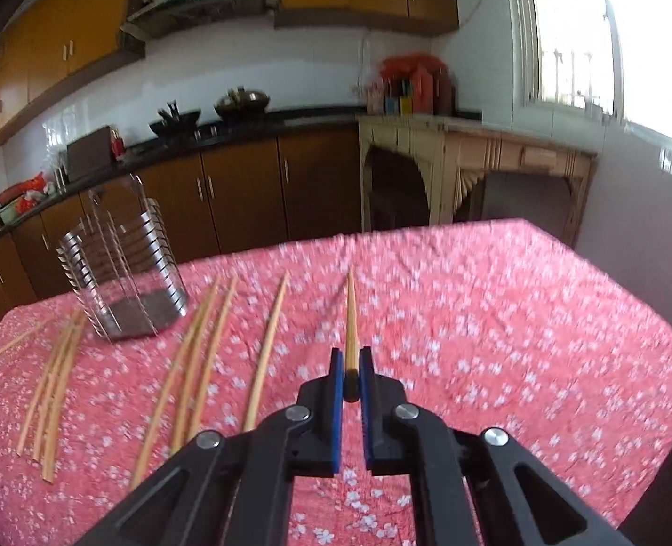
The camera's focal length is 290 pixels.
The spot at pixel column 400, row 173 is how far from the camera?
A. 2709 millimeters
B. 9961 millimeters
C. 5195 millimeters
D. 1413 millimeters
D
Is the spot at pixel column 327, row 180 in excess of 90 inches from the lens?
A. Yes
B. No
B
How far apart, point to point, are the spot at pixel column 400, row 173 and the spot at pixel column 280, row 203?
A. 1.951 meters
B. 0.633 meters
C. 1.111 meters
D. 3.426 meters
B
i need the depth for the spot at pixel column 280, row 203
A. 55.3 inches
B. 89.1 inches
A
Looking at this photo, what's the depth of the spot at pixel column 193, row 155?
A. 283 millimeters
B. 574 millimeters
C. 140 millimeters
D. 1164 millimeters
D
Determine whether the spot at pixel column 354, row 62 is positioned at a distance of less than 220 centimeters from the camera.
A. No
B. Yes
B
